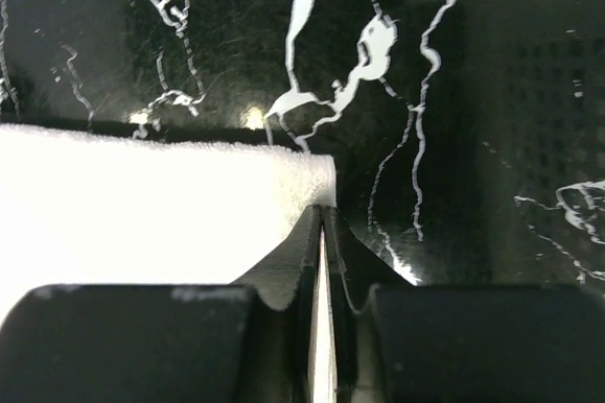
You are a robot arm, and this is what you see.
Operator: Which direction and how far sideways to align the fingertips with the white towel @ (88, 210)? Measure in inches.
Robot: left by 3.9
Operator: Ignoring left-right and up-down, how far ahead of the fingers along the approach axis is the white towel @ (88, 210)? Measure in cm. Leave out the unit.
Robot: 1.4
